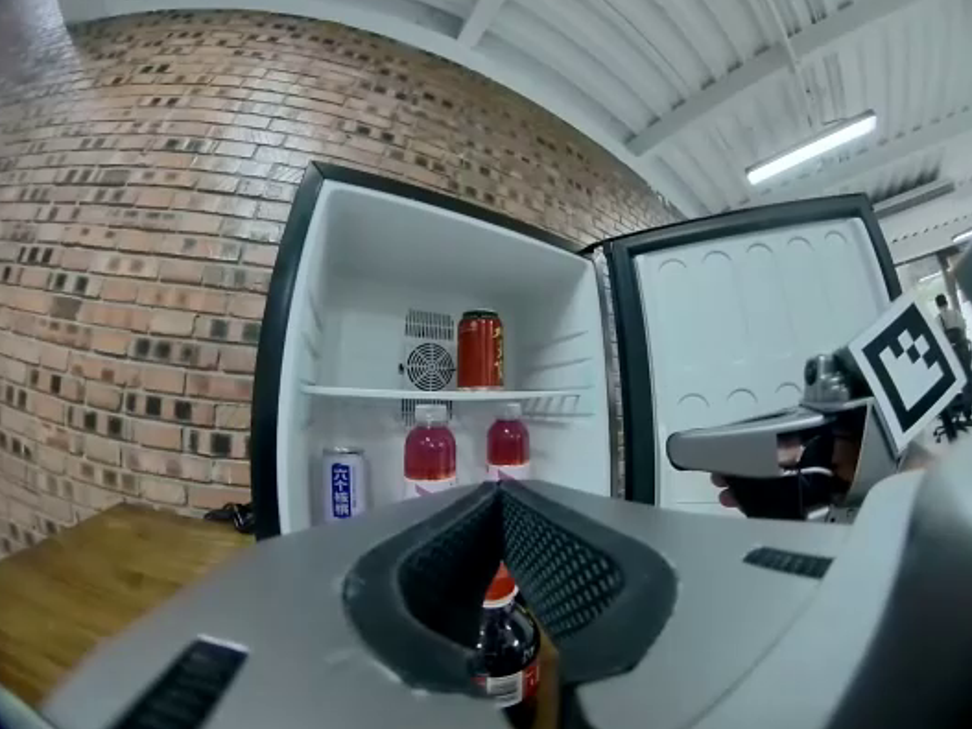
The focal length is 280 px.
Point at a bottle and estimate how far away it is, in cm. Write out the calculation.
Position in the image: (430, 451)
Edges: (404, 451), (454, 451)
Span in pixels = 454 - 404 = 50 px
Actual span ≈ 5.9 cm
Depth = focal length × actual span / span in pixels = 280 × 5.9 / 50 = 33.0 cm
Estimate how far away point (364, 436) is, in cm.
38.8
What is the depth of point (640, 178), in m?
1.718
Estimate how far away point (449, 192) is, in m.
0.797
